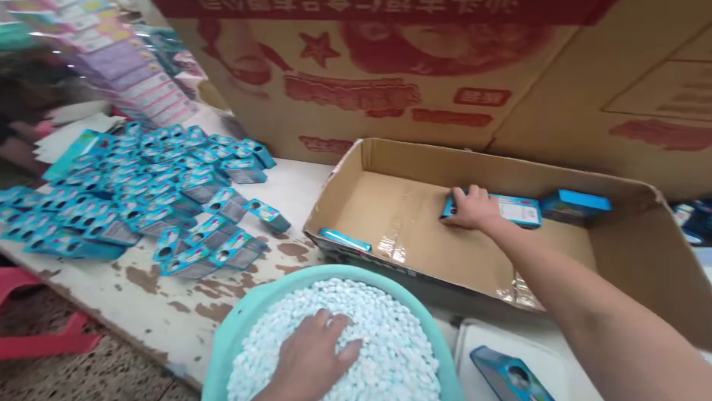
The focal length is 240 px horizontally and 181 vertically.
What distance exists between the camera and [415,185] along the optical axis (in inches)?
23.67

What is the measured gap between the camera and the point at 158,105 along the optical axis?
67.8 centimetres

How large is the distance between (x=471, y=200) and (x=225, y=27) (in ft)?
1.867

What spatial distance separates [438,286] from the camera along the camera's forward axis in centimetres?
47.6

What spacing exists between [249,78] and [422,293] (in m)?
0.600

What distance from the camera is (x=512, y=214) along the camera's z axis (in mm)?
535

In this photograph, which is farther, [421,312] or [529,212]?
[529,212]

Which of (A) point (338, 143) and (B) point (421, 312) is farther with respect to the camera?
(A) point (338, 143)

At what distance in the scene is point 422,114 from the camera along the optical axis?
403mm

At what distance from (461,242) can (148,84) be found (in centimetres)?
102.5

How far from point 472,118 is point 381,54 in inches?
8.08

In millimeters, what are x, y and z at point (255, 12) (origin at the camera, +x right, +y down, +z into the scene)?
(-133, -326, 260)

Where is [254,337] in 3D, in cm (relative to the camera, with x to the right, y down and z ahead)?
(-15.4, 26.6, 40.6)

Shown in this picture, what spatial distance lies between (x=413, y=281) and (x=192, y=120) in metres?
0.914

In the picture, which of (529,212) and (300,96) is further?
(529,212)

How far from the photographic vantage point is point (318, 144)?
0.567 m

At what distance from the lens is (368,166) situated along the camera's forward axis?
0.606 metres

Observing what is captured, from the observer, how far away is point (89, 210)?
507 mm

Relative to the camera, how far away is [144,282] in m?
0.520

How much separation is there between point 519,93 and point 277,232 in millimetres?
571

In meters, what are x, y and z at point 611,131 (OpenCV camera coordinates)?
(0.386, -0.139, 0.357)
